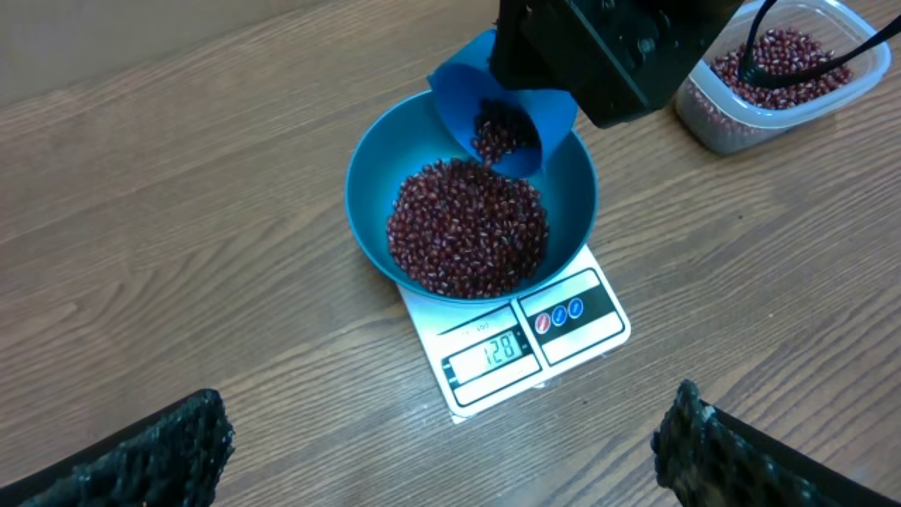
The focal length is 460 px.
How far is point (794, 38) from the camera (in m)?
0.428
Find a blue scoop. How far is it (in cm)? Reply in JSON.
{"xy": [465, 83], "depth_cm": 27.1}
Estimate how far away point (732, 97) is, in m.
0.366
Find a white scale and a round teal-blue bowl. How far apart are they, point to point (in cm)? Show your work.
White scale: at (501, 345), depth ≈ 34.4 cm
Round teal-blue bowl: at (408, 140), depth ≈ 35.4 cm
Gap across the image ≈ 17.2 cm
Depth gap = 35.4 - 34.4 = 1.0 cm
Total distance = √(gap across the image² + depth gap²) = √(17.2² + 1.0²) = 17.2 cm
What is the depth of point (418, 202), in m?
0.352
